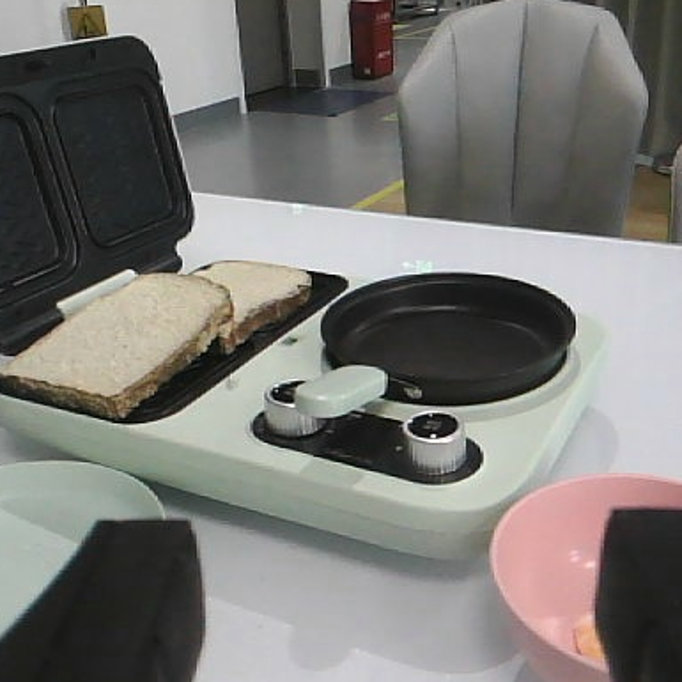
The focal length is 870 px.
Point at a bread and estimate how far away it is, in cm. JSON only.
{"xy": [119, 349], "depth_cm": 54.4}
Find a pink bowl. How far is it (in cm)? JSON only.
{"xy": [548, 537], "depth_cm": 41.8}
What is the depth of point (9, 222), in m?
0.59
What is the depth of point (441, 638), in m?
0.42
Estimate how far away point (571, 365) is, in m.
0.54
